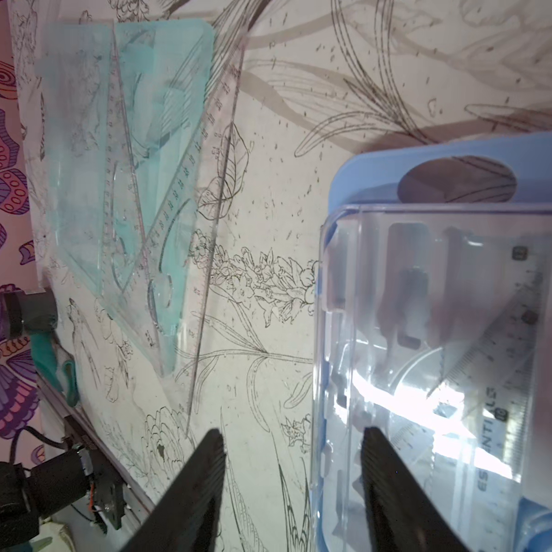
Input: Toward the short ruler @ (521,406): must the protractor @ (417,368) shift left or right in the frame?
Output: right
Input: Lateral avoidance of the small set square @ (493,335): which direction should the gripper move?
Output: left
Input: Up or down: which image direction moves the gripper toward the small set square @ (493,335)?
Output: up
